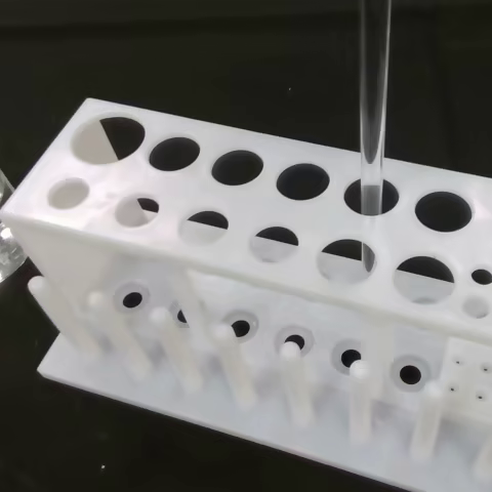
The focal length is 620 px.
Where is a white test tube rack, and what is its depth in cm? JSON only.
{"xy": [309, 267], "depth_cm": 22.4}
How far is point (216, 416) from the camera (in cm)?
28.1
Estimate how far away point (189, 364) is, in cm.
26.9
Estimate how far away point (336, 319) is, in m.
0.307
